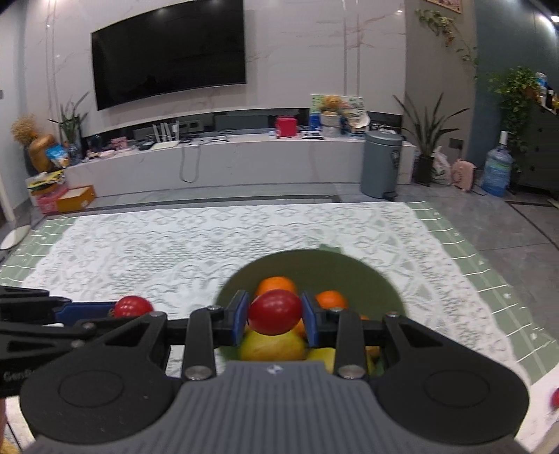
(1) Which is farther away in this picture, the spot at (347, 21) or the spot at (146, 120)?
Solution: the spot at (146, 120)
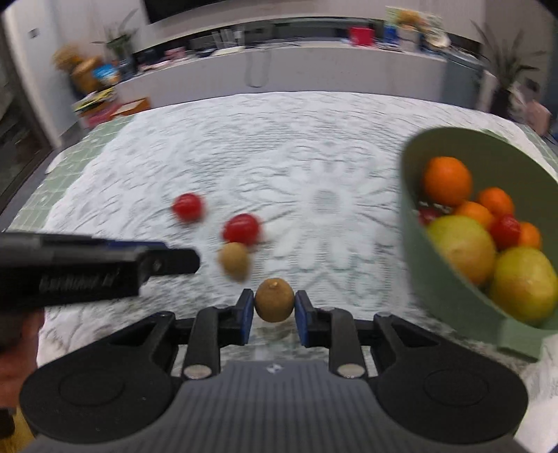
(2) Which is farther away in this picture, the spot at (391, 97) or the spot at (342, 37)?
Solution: the spot at (342, 37)
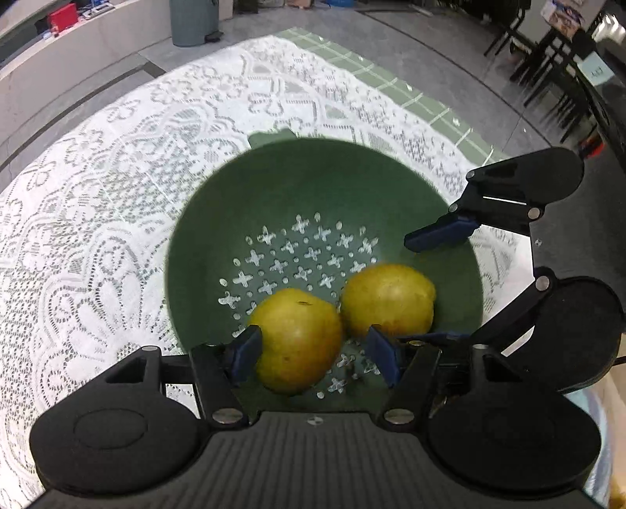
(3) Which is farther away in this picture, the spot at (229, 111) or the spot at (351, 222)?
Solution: the spot at (229, 111)
